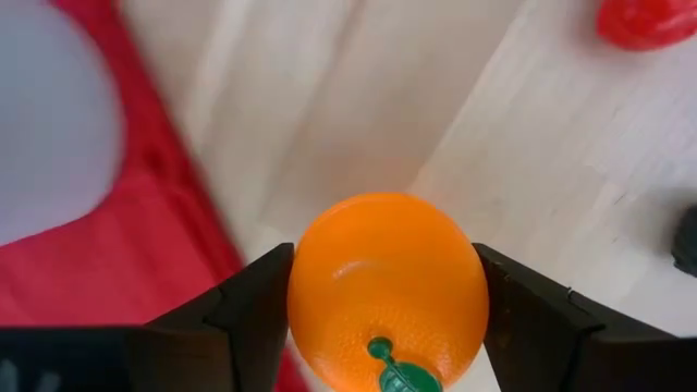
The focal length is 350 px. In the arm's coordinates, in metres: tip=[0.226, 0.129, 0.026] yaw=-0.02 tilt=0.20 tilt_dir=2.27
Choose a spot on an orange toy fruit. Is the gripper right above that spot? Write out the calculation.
Orange toy fruit: pixel (388, 289)
Where the gripper would land: (384, 261)
Offset right in the picture ≈ 0.003 m
Offset up in the picture ≈ 0.007 m (as if seen from straight overhead; perspective puts the point's pixel below the landing spot)
Picture right, in the arm's axes = (cos(yaw), sin(yaw)) = (cos(-0.02), sin(-0.02)) = (1.000, -0.020)
Picture up, in the arm's axes = (-sin(yaw), cos(yaw)) = (0.020, 1.000)
Move = offset right × picture right + offset up × picture up = 0.003 × (1.000, -0.020) + 0.007 × (0.020, 1.000) = (0.003, 0.007) m
Goal = tip + move = (0.226, 0.129) + (0.003, 0.007) = (0.229, 0.136) m
Length of the move = √(0.003² + 0.007²) = 0.008 m
Lined up (within 0.02 m)? 0.008 < 0.02, so yes
